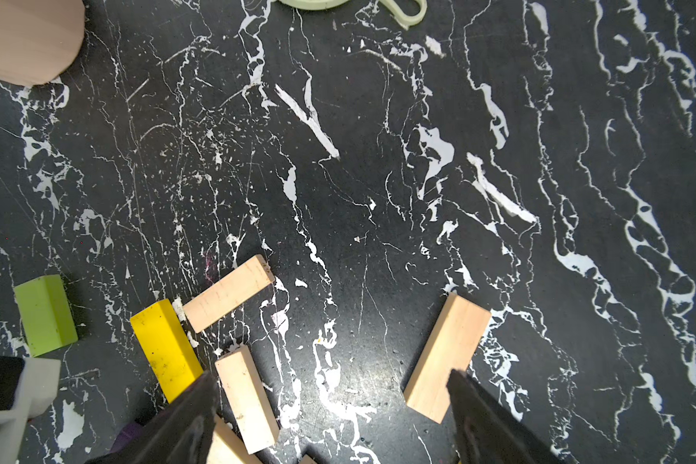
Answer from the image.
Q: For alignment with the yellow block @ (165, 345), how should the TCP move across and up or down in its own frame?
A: left 14.3cm; down 8.6cm
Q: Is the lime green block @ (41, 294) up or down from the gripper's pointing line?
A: down
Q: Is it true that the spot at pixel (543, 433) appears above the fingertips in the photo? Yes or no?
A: no
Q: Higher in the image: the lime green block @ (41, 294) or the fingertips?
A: the lime green block @ (41, 294)
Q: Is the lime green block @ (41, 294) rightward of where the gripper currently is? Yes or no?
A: no
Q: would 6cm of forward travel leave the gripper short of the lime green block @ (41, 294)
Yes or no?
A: yes
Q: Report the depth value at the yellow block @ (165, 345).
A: 21.9cm
